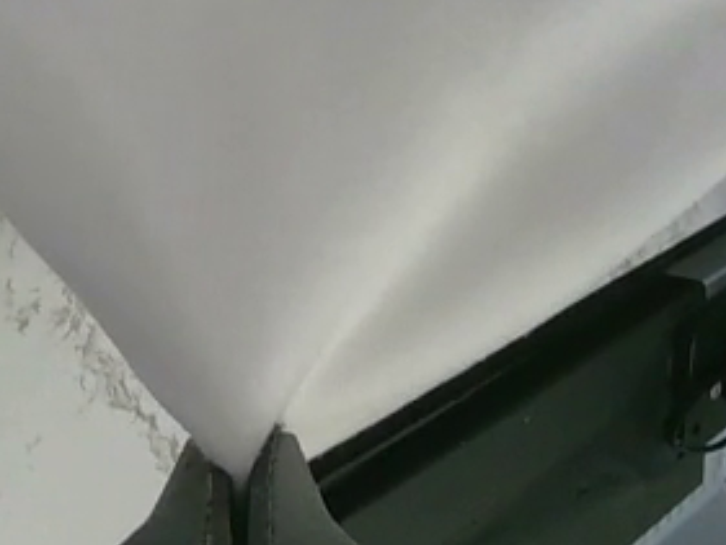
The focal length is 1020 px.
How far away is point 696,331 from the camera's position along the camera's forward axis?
464 mm

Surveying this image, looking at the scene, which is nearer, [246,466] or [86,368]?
[246,466]

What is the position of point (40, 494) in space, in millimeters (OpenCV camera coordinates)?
(-81, 56, 244)

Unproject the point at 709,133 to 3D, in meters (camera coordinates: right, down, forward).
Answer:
(0.068, -0.028, 0.211)

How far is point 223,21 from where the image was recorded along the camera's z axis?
18.2 centimetres

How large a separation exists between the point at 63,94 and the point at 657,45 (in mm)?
117

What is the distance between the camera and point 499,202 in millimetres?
178

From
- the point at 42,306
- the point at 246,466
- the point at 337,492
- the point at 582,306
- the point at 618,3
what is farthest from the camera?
the point at 582,306

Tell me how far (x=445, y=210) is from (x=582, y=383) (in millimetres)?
261

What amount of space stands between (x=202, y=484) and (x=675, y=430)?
1.310 ft

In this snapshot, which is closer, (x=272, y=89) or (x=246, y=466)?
(x=246, y=466)

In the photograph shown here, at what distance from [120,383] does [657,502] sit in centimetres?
32.2

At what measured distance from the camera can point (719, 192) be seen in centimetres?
46.9

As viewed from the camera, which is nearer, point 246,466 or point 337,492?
point 246,466

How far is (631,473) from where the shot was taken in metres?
0.465

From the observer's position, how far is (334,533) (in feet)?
0.324

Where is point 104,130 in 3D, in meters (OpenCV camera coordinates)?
(-0.042, -0.023, 0.161)

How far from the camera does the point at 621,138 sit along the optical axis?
19.7cm

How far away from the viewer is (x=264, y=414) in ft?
0.441

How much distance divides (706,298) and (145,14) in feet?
1.151

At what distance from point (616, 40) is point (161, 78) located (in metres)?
0.089

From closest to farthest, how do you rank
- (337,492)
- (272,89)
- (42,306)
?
(272,89) < (42,306) < (337,492)

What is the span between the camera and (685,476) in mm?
508
